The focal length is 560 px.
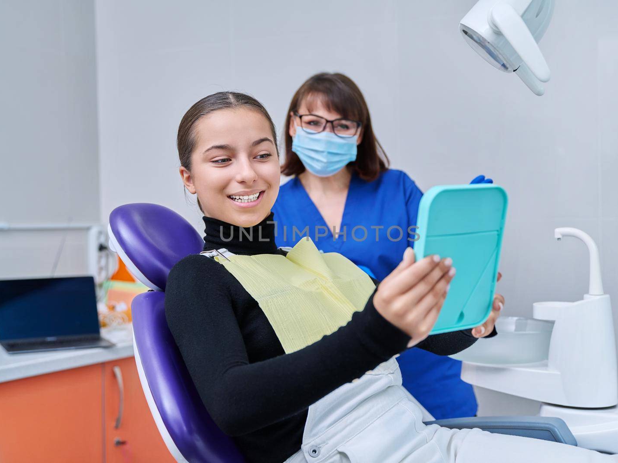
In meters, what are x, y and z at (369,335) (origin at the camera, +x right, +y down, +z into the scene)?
(0.07, 0.12, 0.62)

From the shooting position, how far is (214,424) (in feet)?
2.90

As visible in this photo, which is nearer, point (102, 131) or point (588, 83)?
point (588, 83)

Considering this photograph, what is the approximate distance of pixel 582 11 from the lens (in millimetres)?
1946

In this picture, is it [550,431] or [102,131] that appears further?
[102,131]

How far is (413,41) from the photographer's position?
216 centimetres

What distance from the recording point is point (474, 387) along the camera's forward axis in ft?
7.04

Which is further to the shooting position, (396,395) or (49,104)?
(49,104)

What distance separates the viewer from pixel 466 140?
83.1 inches

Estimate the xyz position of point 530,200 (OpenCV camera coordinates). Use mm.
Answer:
(810, -115, 2041)

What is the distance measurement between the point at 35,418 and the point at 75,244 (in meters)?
1.08

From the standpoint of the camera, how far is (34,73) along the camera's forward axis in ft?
7.71

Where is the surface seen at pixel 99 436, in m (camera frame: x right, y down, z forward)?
(-0.66, 0.64, 1.76)

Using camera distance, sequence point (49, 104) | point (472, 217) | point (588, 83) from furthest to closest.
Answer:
point (49, 104) → point (588, 83) → point (472, 217)

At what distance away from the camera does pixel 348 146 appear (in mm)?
1647

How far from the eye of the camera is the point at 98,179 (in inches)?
106

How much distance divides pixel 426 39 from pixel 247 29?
784 millimetres

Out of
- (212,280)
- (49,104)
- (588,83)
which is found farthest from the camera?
(49,104)

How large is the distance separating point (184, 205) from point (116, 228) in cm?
147

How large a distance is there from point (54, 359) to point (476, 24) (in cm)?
141

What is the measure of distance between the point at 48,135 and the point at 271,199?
69.3 inches

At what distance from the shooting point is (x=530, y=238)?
80.7 inches

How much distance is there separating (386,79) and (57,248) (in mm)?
1560
